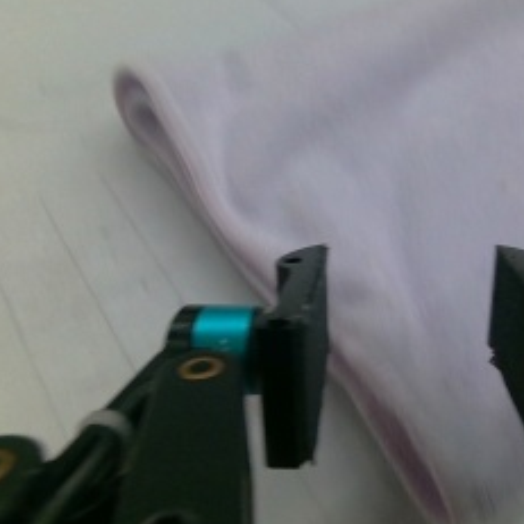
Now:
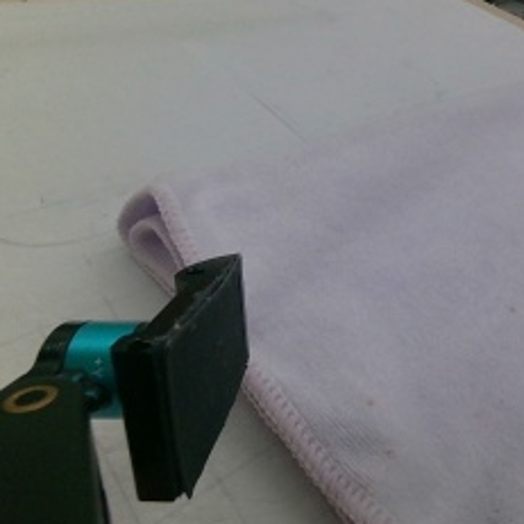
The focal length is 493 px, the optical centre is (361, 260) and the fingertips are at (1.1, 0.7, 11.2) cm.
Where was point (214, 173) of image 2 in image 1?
[206, 62]
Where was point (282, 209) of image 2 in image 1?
[271, 99]
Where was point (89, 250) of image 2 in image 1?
[86, 130]
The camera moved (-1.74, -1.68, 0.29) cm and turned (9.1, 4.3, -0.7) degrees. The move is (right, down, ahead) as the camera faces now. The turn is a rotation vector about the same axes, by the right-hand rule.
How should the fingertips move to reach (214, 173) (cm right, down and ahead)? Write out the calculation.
Match in image 1: (206, 62)
Lens distortion: small
With the camera's turn undone = (206, 62) rotated by (-9.1, -4.3, 0.7) degrees = (175, 142)
Parallax in x = 175 - 214 = -39 px
Pixels from centre = 175 - 361 = -186 px
Depth = (focal length × move right - pixels from centre × move ahead) / parallax = (493 × (-1.74) - (-186) × 0.29) / (-39) = (-857.82 - (-53.94)) / (-39) = -803.88 / (-39) = 20.6 cm
Right of the camera = (x - centre x) × depth / focal length = (214 - 361) × 20.6 / 493 = -6.1 cm
Down from the camera = (y - centre y) × depth / focal length = (173 - 260) × 20.6 / 493 = -3.6 cm
Offset = (right, down, depth) - fingertips = (-6.1, -3.6, 20.6) - (1.1, 0.7, 11.2) = (-7.2, -4.3, 9.4) cm
Would closing now pinch that exact spot? no
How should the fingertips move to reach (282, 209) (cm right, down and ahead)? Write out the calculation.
Match in image 1: (271, 99)
Lens distortion: small
With the camera's turn undone = (271, 99) rotated by (-9.1, -4.3, 0.7) degrees = (238, 179)
Parallax in x = 238 - 282 = -44 px
Pixels from centre = 238 - 361 = -123 px
Depth = (focal length × move right - pixels from centre × move ahead) / parallax = (493 × (-1.74) - (-123) × 0.29) / (-44) = (-857.82 - (-35.67)) / (-44) = -822.15 / (-44) = 18.7 cm
Right of the camera = (x - centre x) × depth / focal length = (282 - 361) × 18.7 / 493 = -3.0 cm
Down from the camera = (y - centre y) × depth / focal length = (209 - 260) × 18.7 / 493 = -1.9 cm
Offset = (right, down, depth) - fingertips = (-3.0, -1.9, 18.7) - (1.1, 0.7, 11.2) = (-4.1, -2.6, 7.5) cm
Would closing now pinch that exact spot? no
